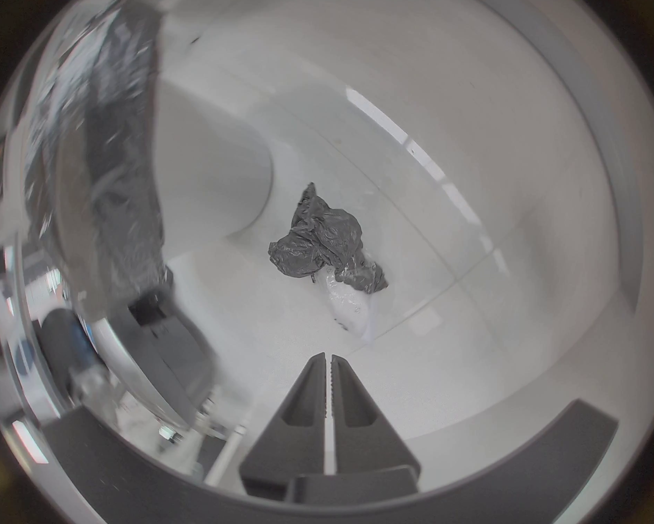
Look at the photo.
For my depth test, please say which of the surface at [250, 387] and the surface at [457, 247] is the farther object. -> surface at [250, 387]
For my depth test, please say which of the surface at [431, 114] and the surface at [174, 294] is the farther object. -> surface at [174, 294]
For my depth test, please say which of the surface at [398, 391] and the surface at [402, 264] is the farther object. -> surface at [398, 391]
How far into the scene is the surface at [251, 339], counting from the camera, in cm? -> 38.5
